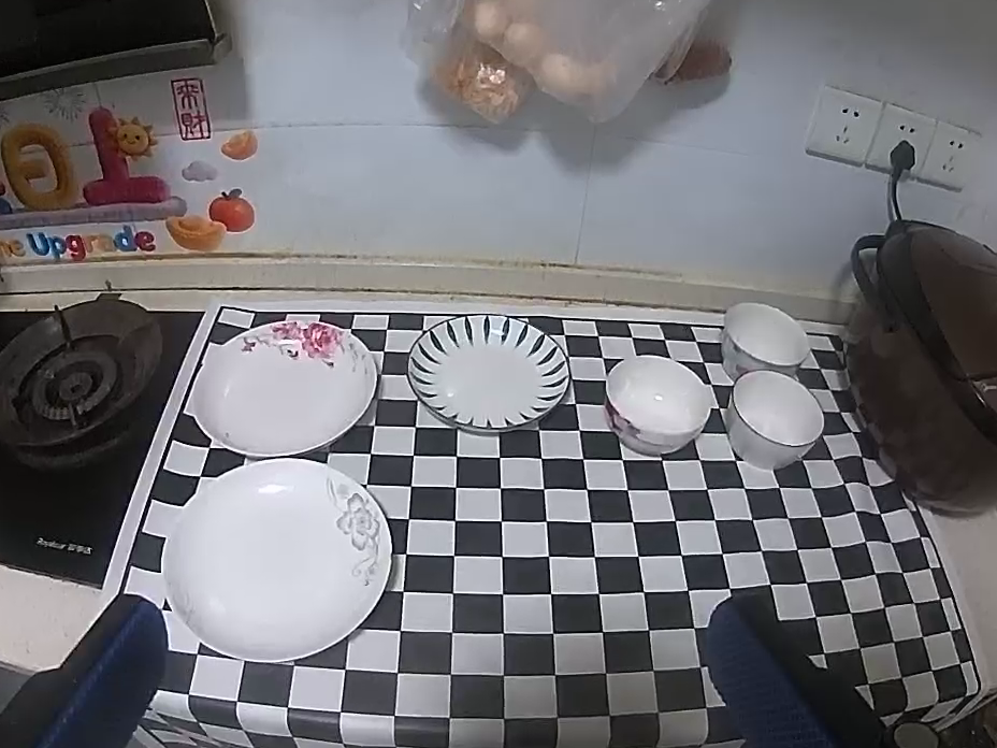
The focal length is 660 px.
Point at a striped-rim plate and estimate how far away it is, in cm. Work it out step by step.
Location: (490, 371)
Endpoints: (407, 378), (568, 368)
Size in pixels = √((568 - 407)² + (378 - 368)²) = 161 px
Physical size ≈ 19.0 cm
Depth = focal length · physical size / size in pixels = 660 · 19.0 / 161 = 77.9 cm
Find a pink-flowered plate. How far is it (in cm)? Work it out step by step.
Location: (284, 388)
Endpoints: (195, 418), (375, 358)
Size in pixels = √((375 - 195)² + (418 - 358)²) = 190 px
Physical size ≈ 22.1 cm
Depth = focal length · physical size / size in pixels = 660 · 22.1 / 190 = 76.8 cm
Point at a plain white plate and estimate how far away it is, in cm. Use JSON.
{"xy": [277, 556], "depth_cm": 61.1}
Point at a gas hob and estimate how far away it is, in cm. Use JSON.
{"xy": [63, 391], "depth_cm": 73.0}
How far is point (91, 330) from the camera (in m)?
0.79
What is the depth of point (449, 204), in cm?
80.5
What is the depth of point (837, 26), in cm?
55.7
